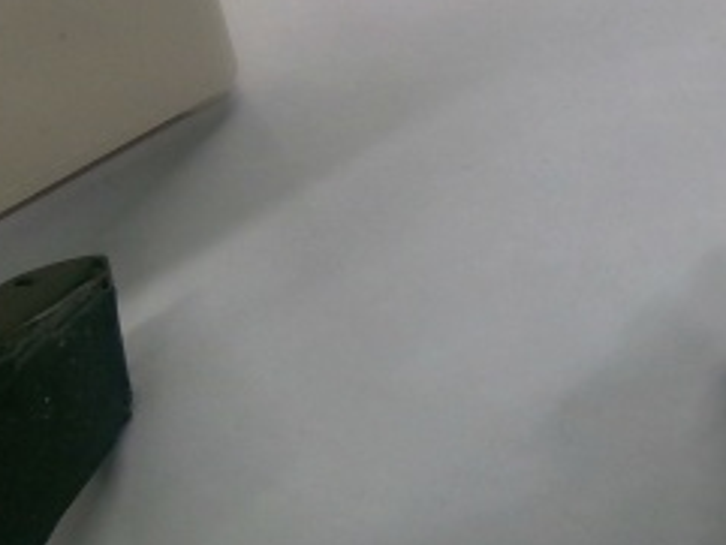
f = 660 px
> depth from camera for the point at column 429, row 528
3 in
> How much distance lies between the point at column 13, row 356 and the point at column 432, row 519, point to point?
2 in
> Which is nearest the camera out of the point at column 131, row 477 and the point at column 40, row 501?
the point at column 40, row 501
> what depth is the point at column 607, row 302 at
4 in
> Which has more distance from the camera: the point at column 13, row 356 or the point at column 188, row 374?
the point at column 188, row 374
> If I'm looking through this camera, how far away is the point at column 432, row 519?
3 in
